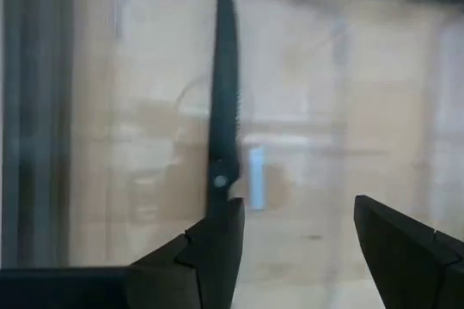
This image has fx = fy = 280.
Along the tool's pointing axis, how far past the tip is the black-handled steel knife at pixel (223, 103), in inches? Leave out the unit. 2.9
What lateral offset do the fingertips have to make up to be aligned with the black-handled steel knife at pixel (223, 103), in inches? 1.5 to the left
To aim at the black-handled steel knife at pixel (223, 103), must I shift up or down in what my camera sees? up
